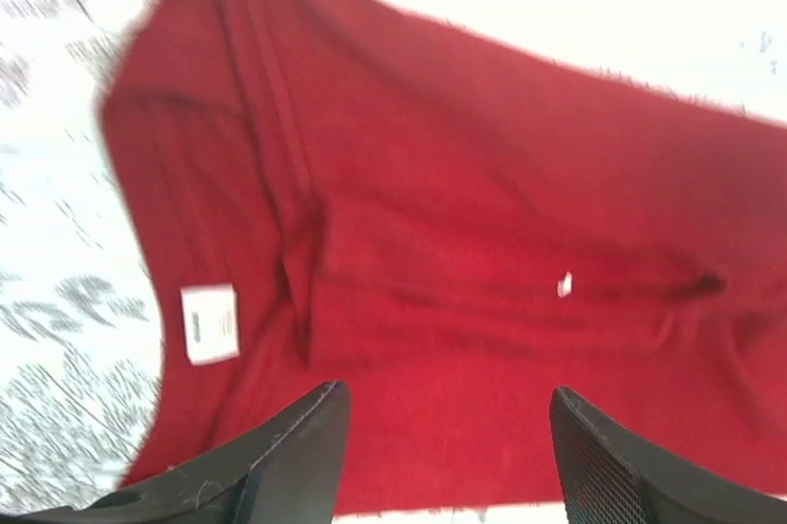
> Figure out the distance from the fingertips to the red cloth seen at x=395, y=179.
It's 10.7 cm.
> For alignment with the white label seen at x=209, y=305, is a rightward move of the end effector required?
no
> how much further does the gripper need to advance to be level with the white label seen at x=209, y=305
5.9 cm from the fingertips.
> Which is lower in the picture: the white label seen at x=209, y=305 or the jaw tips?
In the picture, the jaw tips appear lower than the white label seen at x=209, y=305.
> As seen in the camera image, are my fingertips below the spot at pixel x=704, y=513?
No.
